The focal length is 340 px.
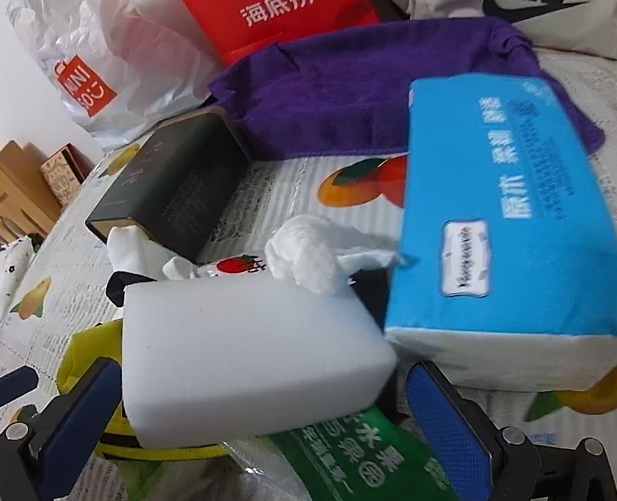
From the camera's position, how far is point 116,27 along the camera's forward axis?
12.26 inches

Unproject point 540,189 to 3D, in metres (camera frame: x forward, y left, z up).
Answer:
(0.098, -0.084, 0.022)

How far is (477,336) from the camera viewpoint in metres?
0.09

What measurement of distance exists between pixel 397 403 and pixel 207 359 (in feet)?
0.27

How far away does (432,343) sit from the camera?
9.7 cm

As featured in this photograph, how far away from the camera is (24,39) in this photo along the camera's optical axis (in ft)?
0.91

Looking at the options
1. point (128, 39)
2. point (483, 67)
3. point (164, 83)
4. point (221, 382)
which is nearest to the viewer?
point (221, 382)

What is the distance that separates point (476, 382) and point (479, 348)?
35 millimetres

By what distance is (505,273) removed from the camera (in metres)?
0.09

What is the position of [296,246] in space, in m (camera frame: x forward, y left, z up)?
(0.108, 0.004, 0.001)

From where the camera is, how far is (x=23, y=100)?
570 millimetres

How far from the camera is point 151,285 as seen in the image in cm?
10.3

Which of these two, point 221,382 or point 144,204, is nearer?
point 221,382

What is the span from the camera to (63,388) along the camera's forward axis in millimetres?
99

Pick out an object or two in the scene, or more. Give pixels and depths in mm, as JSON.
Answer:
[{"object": "white sponge block", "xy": [252, 352], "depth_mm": 89}, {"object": "green wrapper", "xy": [367, 483], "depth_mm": 94}, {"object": "blue tissue pack", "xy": [509, 232], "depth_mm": 95}]

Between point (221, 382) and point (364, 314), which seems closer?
point (221, 382)

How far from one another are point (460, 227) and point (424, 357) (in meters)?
0.04

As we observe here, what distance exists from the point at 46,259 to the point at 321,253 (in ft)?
1.39
